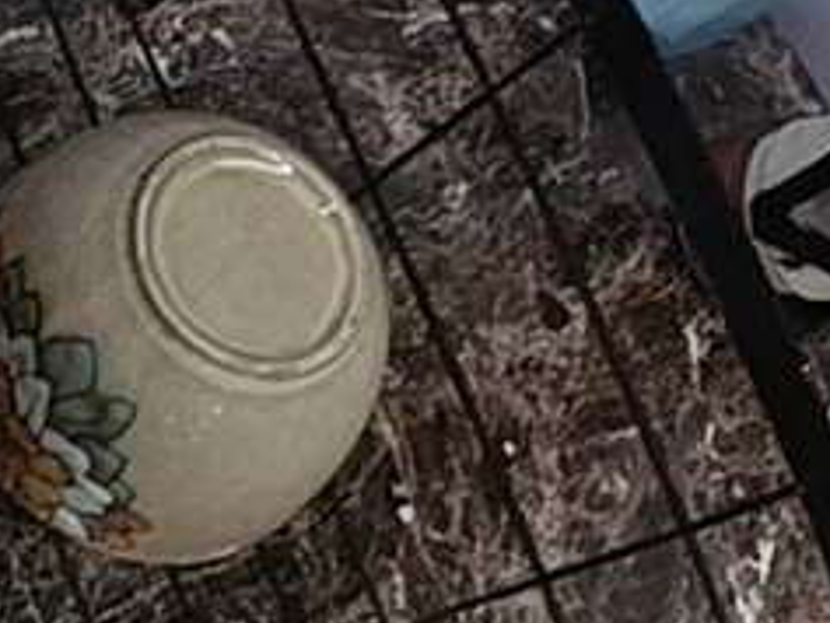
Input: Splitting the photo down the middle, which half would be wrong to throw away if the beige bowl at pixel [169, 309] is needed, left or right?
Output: left
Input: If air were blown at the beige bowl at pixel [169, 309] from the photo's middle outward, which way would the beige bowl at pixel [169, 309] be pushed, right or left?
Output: left
